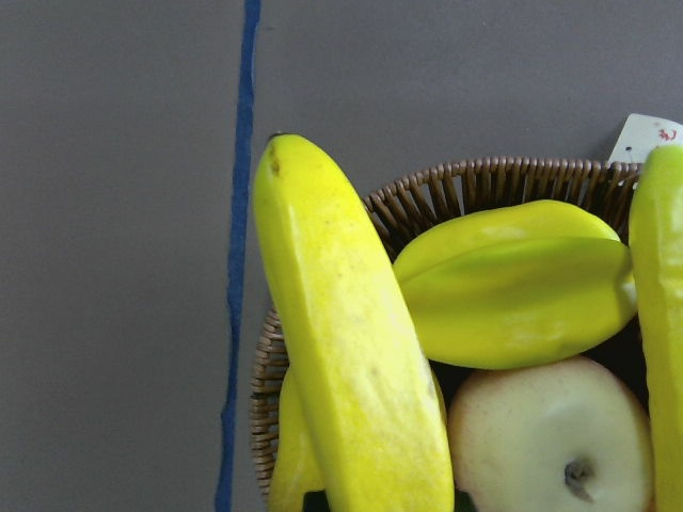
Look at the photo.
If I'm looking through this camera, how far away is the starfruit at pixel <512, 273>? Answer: Somewhere near 7.4 inches.
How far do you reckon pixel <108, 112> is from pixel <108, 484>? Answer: Around 8.8 inches.
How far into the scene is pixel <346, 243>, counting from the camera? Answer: About 5.4 inches from the camera.
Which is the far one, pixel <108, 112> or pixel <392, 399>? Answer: pixel <108, 112>
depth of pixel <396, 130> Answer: Its depth is about 10.7 inches.
